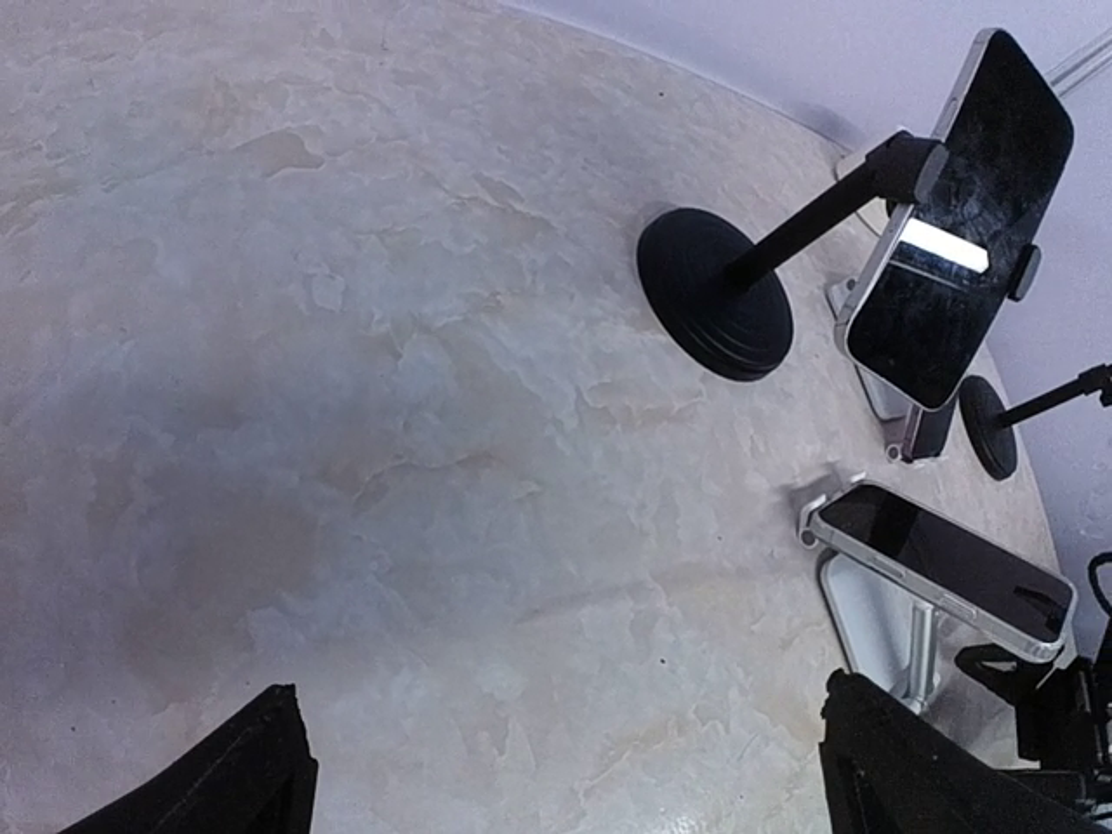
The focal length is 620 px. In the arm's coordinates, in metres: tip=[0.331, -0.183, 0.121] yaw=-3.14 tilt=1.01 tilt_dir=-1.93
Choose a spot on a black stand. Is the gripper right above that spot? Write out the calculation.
Black stand: pixel (713, 285)
Where the gripper would land: (394, 708)
Error right in the image ≈ 0.155 m
Error up in the image ≈ 0.217 m
Image right, in the arm's axes = (cos(yaw), sin(yaw)) = (cos(-3.14), sin(-3.14)) = (-1.000, -0.002)
Image up, in the arm's axes = (-sin(yaw), cos(yaw)) = (0.002, -1.000)
Move = error right * image right + error up * image up = 0.155 * (-1.000, -0.002) + 0.217 * (0.002, -1.000) = (-0.155, -0.217) m
Target = tip + move = (0.331, -0.183) + (-0.155, -0.217) = (0.176, -0.400) m
Distance to move = sqrt((-0.155)^2 + (-0.217)^2) = 0.267 m
Lined up (within 0.02 m)? 0.267 >= 0.02, so no
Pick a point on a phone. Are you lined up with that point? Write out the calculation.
Phone: pixel (916, 317)
Where the gripper would land: (394, 708)
Error right in the image ≈ 0.138 m
Error up in the image ≈ 0.121 m
Image right, in the arm's axes = (cos(yaw), sin(yaw)) = (cos(-3.14), sin(-3.14)) = (-1.000, -0.002)
Image up, in the arm's axes = (-sin(yaw), cos(yaw)) = (0.002, -1.000)
Move = error right * image right + error up * image up = 0.138 * (-1.000, -0.002) + 0.121 * (0.002, -1.000) = (-0.138, -0.121) m
Target = tip + move = (0.331, -0.183) + (-0.138, -0.121) = (0.193, -0.304) m
Distance to move = sqrt((-0.138)^2 + (-0.121)^2) = 0.184 m
Lined up (within 0.02 m)? 0.184 >= 0.02, so no
